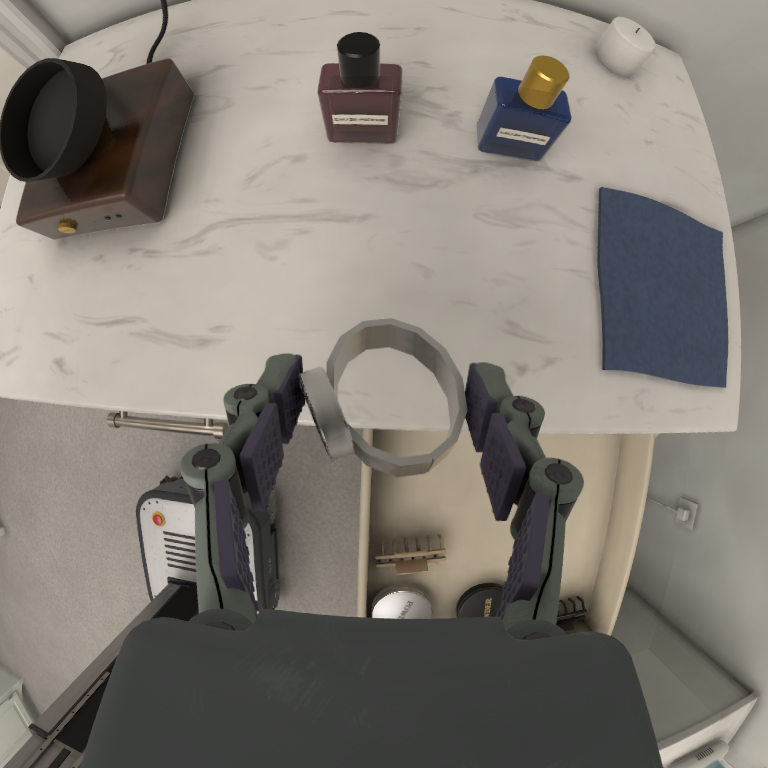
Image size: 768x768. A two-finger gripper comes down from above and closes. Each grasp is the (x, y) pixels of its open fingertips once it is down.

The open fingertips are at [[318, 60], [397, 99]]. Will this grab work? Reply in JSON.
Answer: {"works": true}

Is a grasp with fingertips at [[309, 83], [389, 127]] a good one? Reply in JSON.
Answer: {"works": false, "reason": "slips"}

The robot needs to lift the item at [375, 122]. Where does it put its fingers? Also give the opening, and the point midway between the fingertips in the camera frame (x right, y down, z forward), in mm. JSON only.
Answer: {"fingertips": [[311, 77], [408, 75]], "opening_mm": 64, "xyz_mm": [-16, -202, 201]}

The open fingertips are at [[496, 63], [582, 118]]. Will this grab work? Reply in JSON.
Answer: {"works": true}

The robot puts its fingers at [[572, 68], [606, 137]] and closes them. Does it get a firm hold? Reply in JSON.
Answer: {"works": false, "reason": "misses"}

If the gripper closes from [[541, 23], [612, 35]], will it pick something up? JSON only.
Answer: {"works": false, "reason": "finger_hits_object"}

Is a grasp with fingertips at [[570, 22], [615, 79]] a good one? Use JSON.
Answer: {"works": false, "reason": "misses"}

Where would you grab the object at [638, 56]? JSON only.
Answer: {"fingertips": [[595, 28], [650, 71]]}

